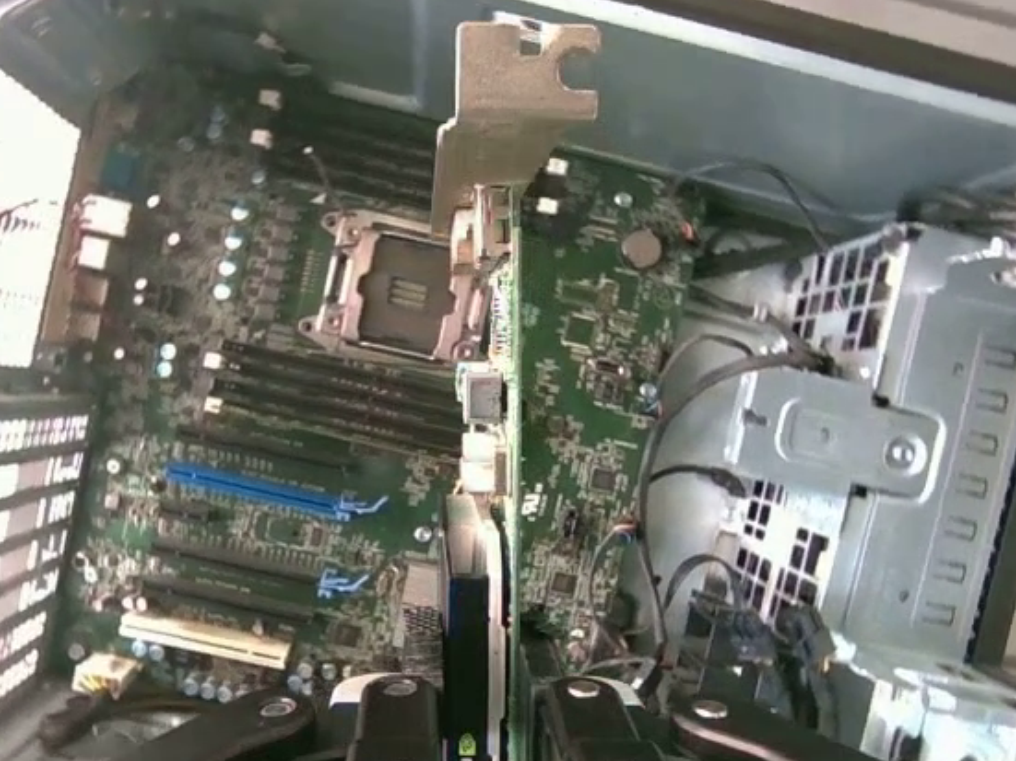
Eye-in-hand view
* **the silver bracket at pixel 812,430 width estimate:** 47 mm
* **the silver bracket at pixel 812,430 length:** 92 mm
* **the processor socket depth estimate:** 376 mm
